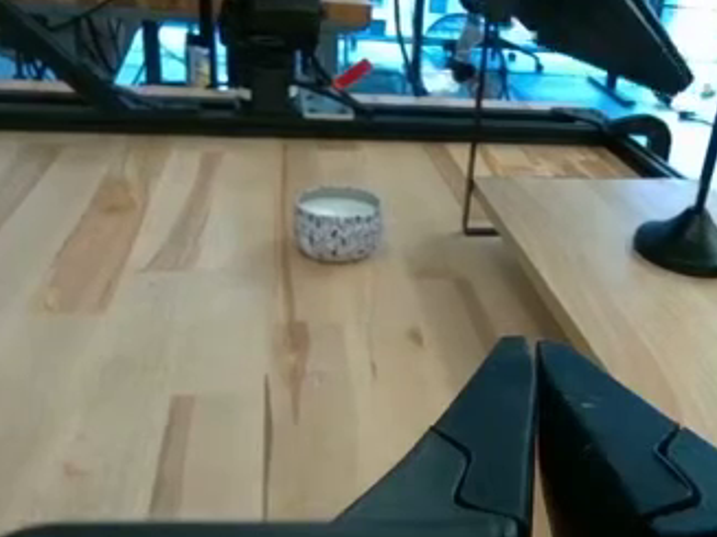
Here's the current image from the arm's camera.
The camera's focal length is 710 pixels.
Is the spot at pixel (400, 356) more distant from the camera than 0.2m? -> yes
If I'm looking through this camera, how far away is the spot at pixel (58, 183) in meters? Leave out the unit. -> 0.607
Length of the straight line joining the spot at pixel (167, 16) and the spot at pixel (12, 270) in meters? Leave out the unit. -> 1.297
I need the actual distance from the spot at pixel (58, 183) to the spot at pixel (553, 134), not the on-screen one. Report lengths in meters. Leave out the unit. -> 0.486
